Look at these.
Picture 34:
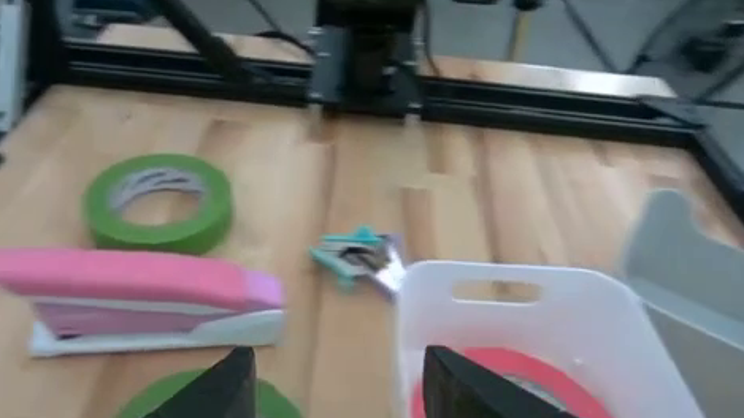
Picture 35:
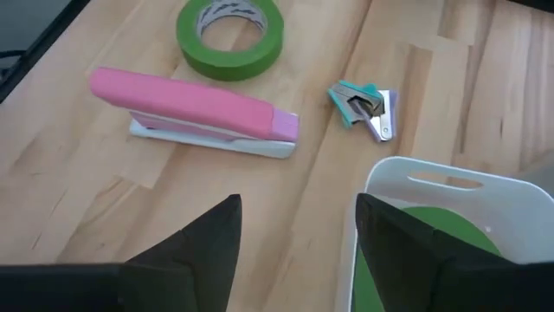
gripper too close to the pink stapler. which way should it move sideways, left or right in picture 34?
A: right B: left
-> A
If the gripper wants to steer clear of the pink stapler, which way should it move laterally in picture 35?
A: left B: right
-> B
